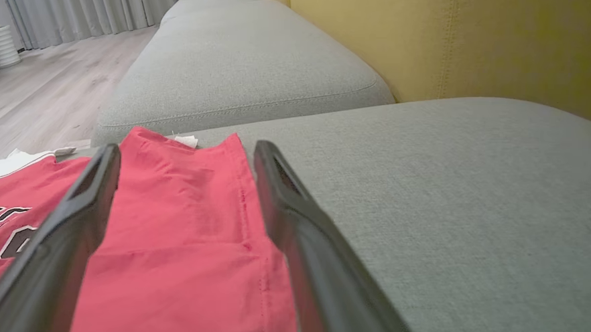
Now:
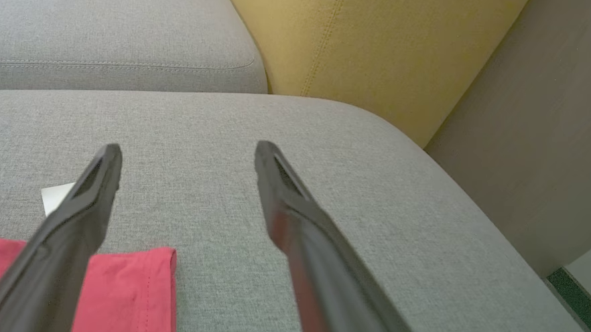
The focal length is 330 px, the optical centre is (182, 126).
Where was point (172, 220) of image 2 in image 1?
[353, 196]
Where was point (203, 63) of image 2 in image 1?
[327, 91]
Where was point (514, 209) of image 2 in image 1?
out of view
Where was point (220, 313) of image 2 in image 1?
[427, 256]
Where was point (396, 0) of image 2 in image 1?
out of view
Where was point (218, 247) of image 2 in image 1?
[405, 211]
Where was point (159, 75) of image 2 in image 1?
[288, 108]
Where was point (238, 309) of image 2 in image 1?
[444, 253]
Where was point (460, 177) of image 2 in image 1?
out of view
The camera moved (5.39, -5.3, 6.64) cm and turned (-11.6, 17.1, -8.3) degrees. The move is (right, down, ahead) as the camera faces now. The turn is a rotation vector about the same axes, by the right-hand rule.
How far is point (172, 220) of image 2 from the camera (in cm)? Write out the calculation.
Same point in image 1: (353, 196)
Lens distortion: small
With the camera's turn undone = (353, 196) rotated by (11.6, -17.1, 8.3) degrees = (234, 139)
Shift in y = 139 − 220 = -81 px
Pixels from centre = 139 − 126 = 13 px
Depth = (focal length × move down − pixels from centre × move ahead) / shift = (330 × (-5.3) − 13 × 6.64) / (-81) = (-1749 − 86.32) / (-81) = -1835.32 / (-81) = 22.7 cm
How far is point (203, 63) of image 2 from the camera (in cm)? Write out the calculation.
Same point in image 1: (327, 91)
Lens distortion: small
With the camera's turn undone = (327, 91) rotated by (11.6, -17.1, 8.3) degrees = (231, 40)
Shift in x = 231 − 203 = 28 px
Pixels from centre = 231 − 182 = 49 px
Depth = (focal length × move right − pixels from centre × move ahead) / shift = (330 × 5.39 − 49 × 6.64) / 28 = (1778.7 − 325.36) / 28 = 1453.34 / 28 = 51.9 cm
